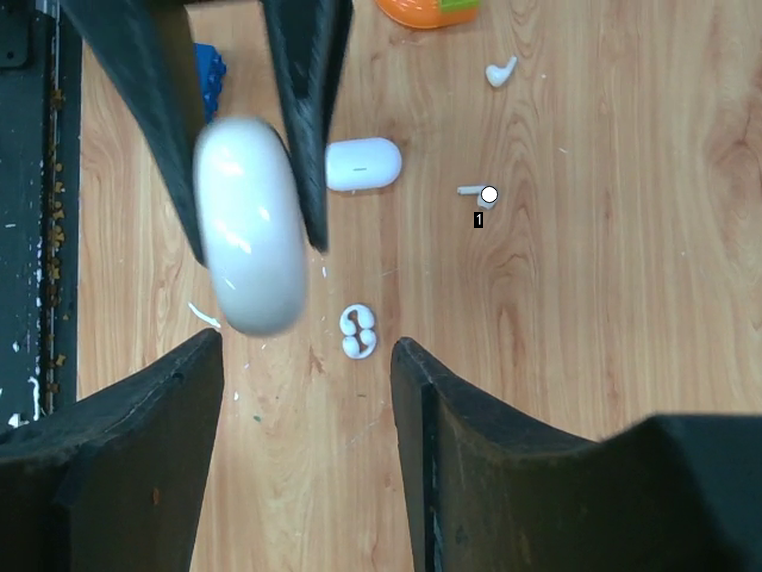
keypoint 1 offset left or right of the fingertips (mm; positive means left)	-136
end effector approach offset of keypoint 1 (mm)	235
